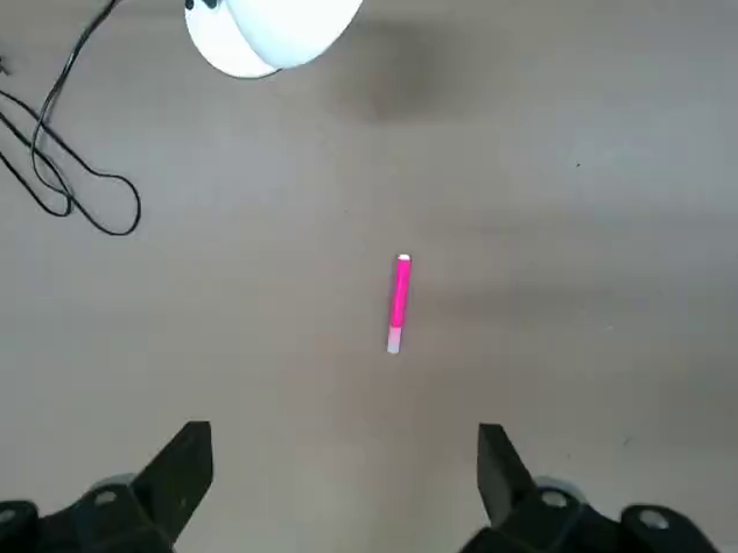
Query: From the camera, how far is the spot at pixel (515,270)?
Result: Depth: 60 centimetres.
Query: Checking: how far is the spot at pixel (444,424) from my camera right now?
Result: Roughly 64 centimetres from the viewpoint.
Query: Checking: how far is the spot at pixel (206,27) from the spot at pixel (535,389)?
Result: Best guess: 63 centimetres.
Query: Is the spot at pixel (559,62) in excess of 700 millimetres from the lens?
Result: no
